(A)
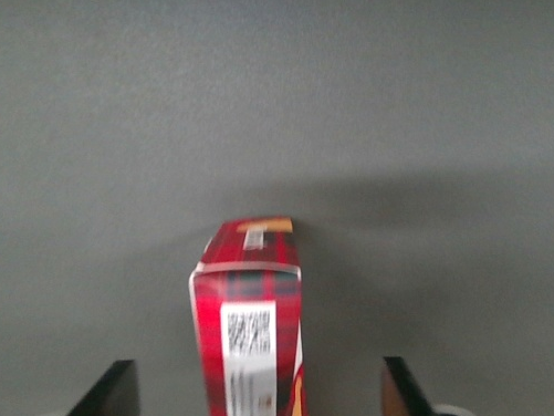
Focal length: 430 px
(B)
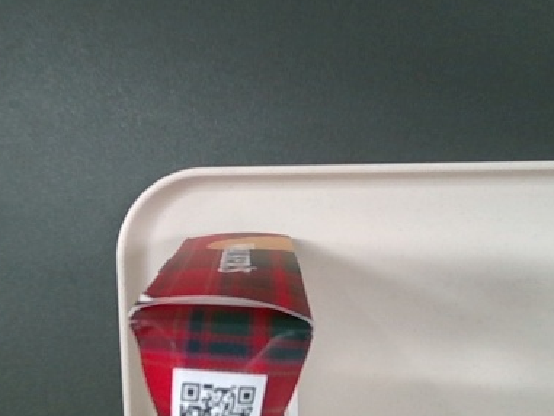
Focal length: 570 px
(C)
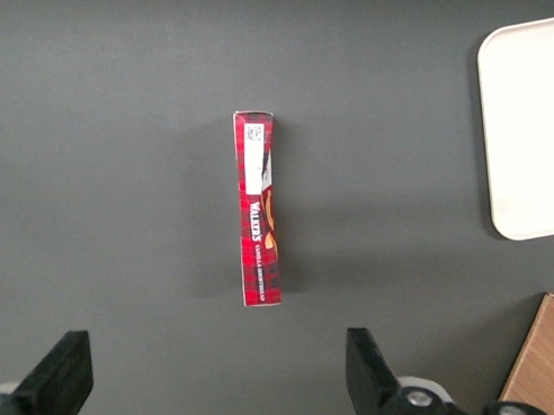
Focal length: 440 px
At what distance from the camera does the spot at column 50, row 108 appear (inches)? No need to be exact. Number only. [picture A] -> 10
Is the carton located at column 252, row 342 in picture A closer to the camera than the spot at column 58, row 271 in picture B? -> yes
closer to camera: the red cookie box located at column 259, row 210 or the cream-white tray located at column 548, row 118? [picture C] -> red cookie box
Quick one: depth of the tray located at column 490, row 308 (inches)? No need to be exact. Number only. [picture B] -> 9
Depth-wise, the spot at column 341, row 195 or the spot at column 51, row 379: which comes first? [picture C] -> spot at column 51, row 379
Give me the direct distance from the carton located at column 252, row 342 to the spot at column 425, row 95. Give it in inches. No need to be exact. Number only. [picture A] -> 7
